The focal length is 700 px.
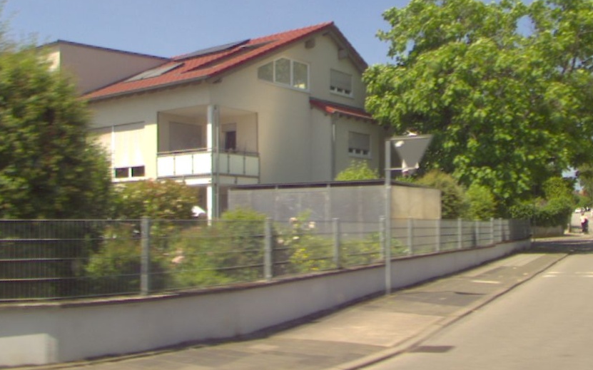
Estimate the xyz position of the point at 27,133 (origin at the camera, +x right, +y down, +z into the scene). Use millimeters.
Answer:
(-2886, -524, 7532)

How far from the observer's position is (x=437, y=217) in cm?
2111

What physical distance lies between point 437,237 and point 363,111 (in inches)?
674

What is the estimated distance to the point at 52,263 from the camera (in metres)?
7.96

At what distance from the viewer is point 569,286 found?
16.4 meters

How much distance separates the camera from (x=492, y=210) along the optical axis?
2714 centimetres

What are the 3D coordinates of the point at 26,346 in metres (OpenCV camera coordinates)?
(-2.80, 1.62, 7.18)

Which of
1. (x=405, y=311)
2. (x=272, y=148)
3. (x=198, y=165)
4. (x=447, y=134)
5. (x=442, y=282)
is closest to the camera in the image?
(x=405, y=311)

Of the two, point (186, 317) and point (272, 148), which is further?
point (272, 148)

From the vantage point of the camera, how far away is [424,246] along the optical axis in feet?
56.7

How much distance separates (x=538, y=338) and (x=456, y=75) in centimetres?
2058

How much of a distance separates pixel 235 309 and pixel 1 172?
3293mm

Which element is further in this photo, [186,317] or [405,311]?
[405,311]

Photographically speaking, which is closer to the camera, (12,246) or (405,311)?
(12,246)

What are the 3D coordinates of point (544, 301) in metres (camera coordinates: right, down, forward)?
(4.68, 2.13, 13.18)

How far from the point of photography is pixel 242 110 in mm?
27736

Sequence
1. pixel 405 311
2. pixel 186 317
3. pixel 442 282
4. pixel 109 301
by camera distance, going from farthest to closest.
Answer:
pixel 442 282 > pixel 405 311 > pixel 186 317 > pixel 109 301

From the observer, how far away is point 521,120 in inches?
1200

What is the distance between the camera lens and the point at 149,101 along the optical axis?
93.7 feet

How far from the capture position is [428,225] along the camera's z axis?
57.9ft

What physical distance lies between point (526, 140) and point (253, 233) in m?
19.7

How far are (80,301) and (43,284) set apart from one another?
96 cm

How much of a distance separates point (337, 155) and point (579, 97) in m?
10.1
